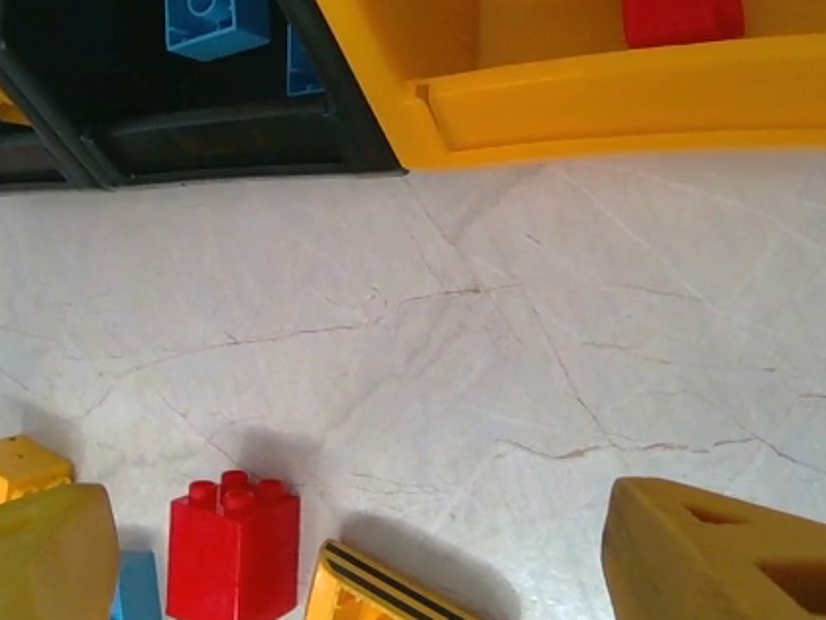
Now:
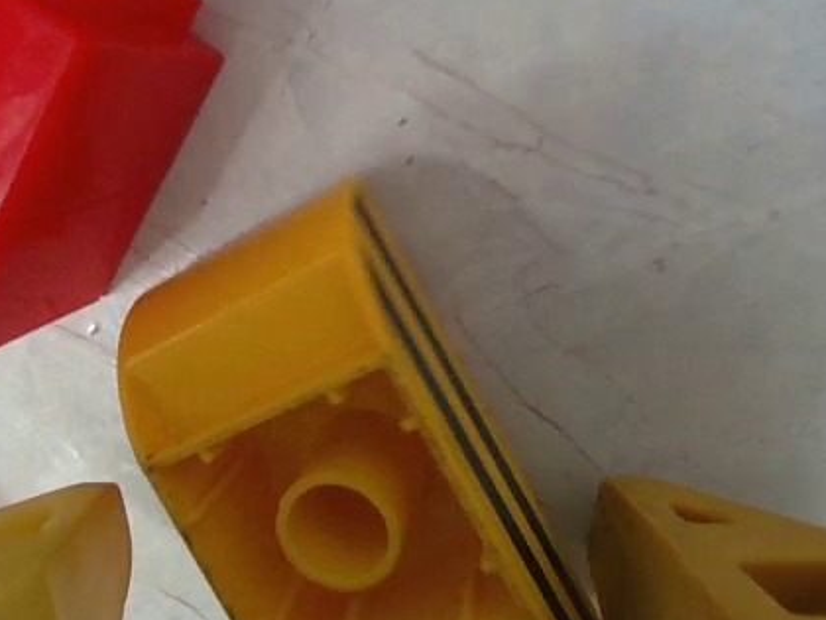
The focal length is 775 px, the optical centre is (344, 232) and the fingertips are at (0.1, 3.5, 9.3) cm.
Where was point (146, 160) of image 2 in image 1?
[287, 545]
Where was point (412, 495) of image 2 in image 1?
out of view
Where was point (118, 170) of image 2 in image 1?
[282, 551]
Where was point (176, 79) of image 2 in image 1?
[282, 515]
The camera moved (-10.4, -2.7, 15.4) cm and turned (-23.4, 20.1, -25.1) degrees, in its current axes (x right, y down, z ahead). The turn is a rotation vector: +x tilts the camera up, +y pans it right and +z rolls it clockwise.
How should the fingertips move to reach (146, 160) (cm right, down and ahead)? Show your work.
In image 1: (287, 545)
Lens distortion: small
With the camera's turn undone = (287, 545) rotated by (23.4, -20.1, 25.1) degrees = (-55, 118)
Disparity in x = -55 - 146 = -201 px
Pixels from centre = -55 - 344 = -399 px
Depth = (focal length * move right - pixels from centre * move ahead) / disparity = (775 * (-10.4) - (-399) * 15.4) / (-201) = (-8060 - (-6144.6)) / (-201) = -1915.4 / (-201) = 9.5 cm
Right of the camera = (x - centre x) * depth / focal length = (146 - 344) * 9.5 / 775 = -2.4 cm
Down from the camera = (y - centre y) * depth / focal length = (160 - 232) * 9.5 / 775 = -0.9 cm
Offset = (right, down, depth) - fingertips = (-2.4, -0.9, 9.5) - (0.1, 3.5, 9.3) = (-2.5, -4.4, 0.2) cm
Between the fingers? no
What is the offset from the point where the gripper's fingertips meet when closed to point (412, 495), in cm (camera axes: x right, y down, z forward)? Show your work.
In image 1: out of view, so can't triangulate
Depth by eye: about 8.2 cm
Right of the camera = (x - centre x) * depth / focal length = (412 - 344) * 8.2 / 775 = 0.7 cm
Down from the camera = (y - centre y) * depth / focal length = (495 - 232) * 8.2 / 775 = 2.8 cm
Offset = (right, down, depth) - fingertips = (0.7, 2.8, 8.2) - (0.1, 3.5, 9.3) = (0.6, -0.7, -1.1) cm
Between the fingers? maybe
